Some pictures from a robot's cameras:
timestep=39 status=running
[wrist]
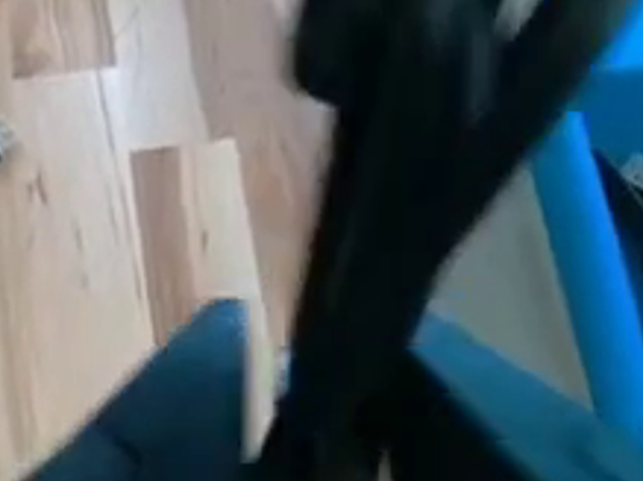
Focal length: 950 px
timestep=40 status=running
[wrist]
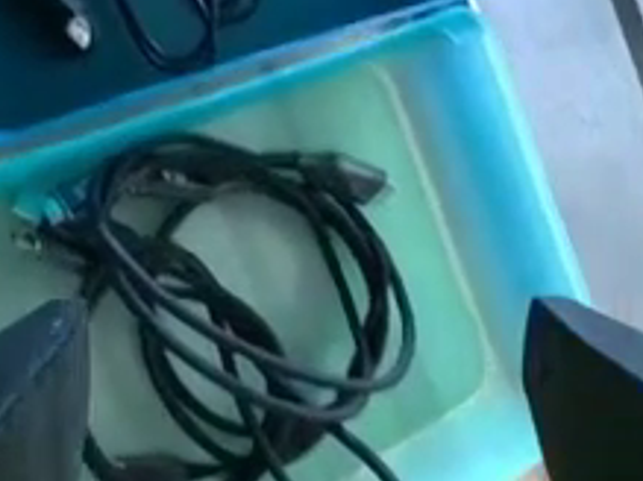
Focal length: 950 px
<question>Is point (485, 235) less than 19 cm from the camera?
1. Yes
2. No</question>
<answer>2</answer>
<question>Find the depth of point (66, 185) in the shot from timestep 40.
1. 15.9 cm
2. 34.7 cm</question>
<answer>2</answer>
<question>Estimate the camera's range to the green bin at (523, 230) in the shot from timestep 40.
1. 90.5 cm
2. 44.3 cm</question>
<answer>2</answer>
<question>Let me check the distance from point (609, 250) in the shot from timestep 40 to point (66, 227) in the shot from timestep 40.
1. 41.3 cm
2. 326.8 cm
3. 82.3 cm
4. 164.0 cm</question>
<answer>4</answer>
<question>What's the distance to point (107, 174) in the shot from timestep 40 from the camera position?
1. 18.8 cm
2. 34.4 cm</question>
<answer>2</answer>
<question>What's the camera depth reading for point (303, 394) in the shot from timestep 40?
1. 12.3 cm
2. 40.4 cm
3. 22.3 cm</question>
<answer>2</answer>
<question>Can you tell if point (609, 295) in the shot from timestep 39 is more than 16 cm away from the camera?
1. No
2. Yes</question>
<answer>2</answer>
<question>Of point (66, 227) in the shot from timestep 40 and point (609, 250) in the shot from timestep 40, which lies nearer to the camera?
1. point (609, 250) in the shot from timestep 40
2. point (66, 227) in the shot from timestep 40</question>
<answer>2</answer>
